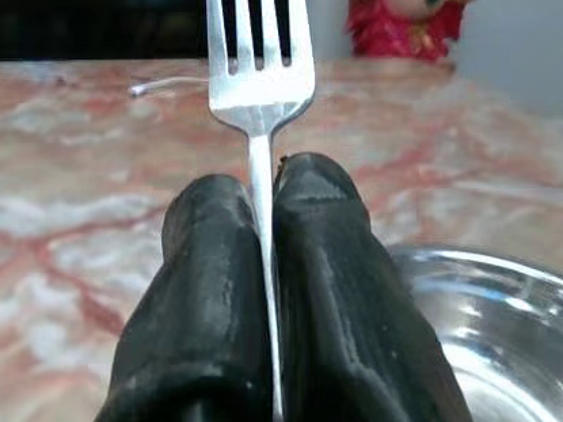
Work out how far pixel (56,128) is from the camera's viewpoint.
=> Roughly 52.3 centimeters.
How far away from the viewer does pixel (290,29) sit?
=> The depth is 12.0 centimeters.
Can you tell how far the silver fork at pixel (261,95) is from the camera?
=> It's about 11.3 centimeters away.
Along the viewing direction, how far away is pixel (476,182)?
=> 47.4 centimeters, roughly.
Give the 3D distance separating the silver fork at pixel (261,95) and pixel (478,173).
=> Estimated: 41.9 centimeters.
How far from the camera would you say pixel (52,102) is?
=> Roughly 59.9 centimeters from the viewpoint.
